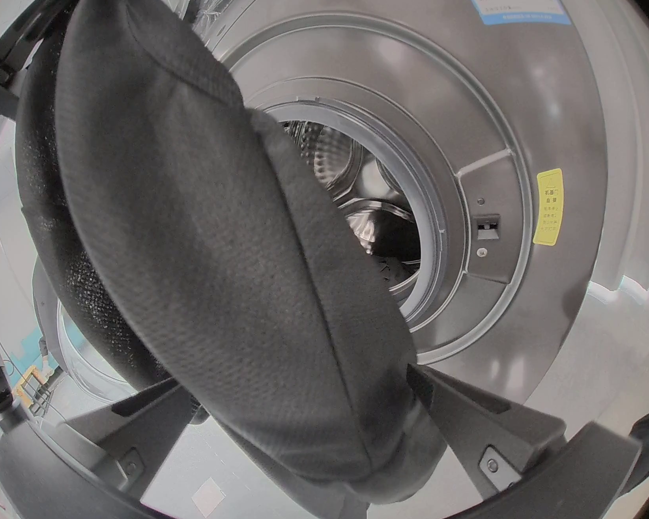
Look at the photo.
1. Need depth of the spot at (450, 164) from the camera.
5.0 inches
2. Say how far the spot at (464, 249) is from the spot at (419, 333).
5.0 inches
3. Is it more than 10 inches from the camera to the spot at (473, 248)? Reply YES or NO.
NO
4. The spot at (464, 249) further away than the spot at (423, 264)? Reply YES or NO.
NO
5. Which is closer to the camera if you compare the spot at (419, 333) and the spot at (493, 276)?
the spot at (493, 276)
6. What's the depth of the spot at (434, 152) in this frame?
5.1 inches
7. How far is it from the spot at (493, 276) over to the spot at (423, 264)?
2.5 inches
